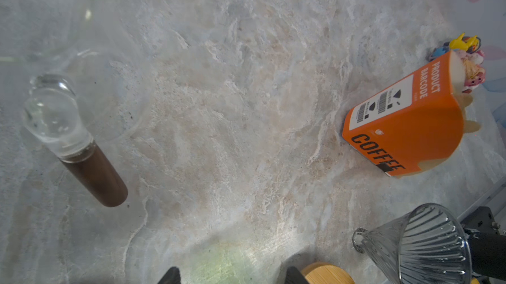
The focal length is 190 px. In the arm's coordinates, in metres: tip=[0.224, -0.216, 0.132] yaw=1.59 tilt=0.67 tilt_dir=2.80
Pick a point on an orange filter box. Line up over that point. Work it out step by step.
Orange filter box: at (417, 132)
Going straight down, the gripper lands at: (203, 233)
Offset right in the image ≈ 0.229 m
Offset up in the image ≈ 0.105 m
Image right, in the arm's axes = (cos(yaw), sin(yaw)) = (cos(1.59), sin(1.59)) = (-0.019, 1.000)
Image up, in the arm's axes = (-sin(yaw), cos(yaw)) = (-1.000, -0.019)
Move = offset right × image right + offset up × image up = 0.229 × (-0.019, 1.000) + 0.105 × (-1.000, -0.019) = (-0.109, 0.227) m
New position = tip + move = (0.224, -0.216) + (-0.109, 0.227) = (0.115, 0.011) m
Length of the move = √((-0.109)² + 0.227²) = 0.252 m
Lined up before the move (within 0.02 m)? 0.252 ≥ 0.02, so no
